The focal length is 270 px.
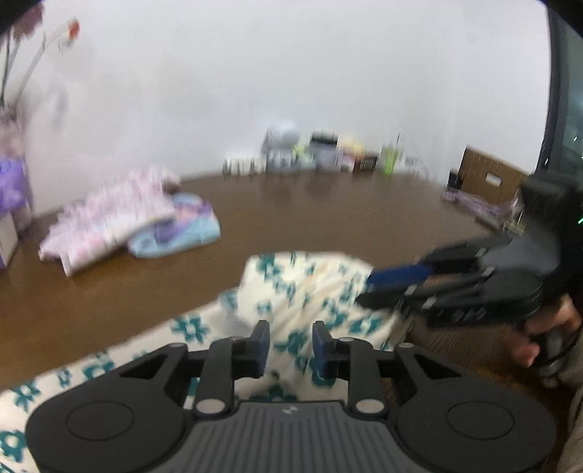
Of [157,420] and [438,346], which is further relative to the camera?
[438,346]

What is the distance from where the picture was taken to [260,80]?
58.0cm

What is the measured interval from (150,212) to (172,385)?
29.5 centimetres

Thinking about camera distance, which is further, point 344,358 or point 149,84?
point 149,84

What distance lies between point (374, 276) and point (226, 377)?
0.633 ft

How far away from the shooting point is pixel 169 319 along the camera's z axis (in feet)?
0.729

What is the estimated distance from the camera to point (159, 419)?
50mm

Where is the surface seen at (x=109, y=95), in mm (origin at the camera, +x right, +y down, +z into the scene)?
(-379, -350, 388)

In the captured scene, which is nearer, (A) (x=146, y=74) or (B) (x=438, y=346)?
(B) (x=438, y=346)

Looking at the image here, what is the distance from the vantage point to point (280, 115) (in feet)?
2.207

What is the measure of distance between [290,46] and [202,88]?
278mm

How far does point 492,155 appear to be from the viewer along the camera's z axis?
106.7cm

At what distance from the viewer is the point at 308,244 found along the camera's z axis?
0.363 meters

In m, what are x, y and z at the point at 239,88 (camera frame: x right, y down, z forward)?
(-0.129, -0.434, 0.564)

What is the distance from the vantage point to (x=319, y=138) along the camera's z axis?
74.5 centimetres

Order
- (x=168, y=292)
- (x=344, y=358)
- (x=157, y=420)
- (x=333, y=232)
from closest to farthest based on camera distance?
(x=157, y=420), (x=344, y=358), (x=168, y=292), (x=333, y=232)

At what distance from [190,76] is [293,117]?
0.325m

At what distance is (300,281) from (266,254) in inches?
4.80

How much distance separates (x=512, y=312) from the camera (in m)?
0.126

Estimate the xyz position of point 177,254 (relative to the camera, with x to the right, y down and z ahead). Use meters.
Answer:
(-0.139, -0.011, 0.310)

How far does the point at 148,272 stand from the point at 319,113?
707 millimetres

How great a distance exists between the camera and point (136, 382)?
0.062m

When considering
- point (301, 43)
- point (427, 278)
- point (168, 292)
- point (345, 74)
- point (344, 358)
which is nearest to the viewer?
point (344, 358)
